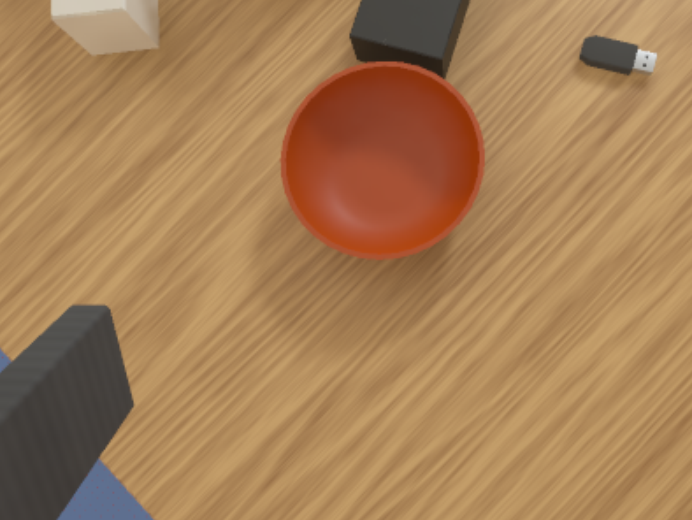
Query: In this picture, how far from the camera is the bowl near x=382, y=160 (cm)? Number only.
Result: 38.2
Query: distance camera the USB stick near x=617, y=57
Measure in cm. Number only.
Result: 36.4
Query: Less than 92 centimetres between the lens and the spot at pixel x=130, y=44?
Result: Yes.
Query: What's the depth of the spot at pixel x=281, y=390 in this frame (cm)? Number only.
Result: 37.1
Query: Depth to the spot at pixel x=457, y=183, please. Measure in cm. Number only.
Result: 36.3
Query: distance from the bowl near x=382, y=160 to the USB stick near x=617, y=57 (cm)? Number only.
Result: 15.2
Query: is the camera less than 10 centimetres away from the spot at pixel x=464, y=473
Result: No.
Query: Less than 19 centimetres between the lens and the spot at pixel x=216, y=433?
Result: No.
